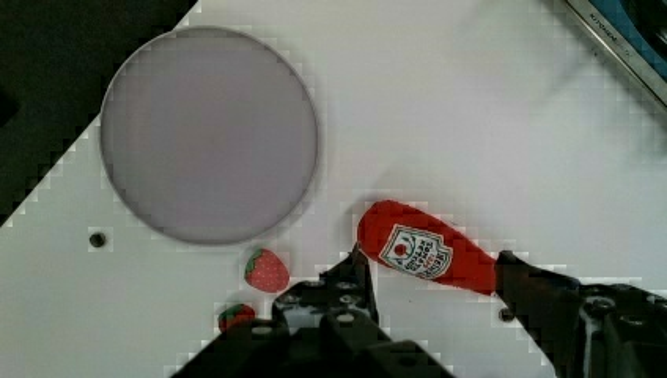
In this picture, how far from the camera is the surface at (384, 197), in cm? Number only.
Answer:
53.4
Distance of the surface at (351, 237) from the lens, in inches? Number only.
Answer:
21.3
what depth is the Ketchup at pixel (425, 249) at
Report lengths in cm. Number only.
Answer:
52.2
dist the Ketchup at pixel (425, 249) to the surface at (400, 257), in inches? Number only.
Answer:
1.1
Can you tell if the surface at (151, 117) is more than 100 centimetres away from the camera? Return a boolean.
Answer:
False
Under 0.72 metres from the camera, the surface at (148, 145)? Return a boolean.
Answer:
True
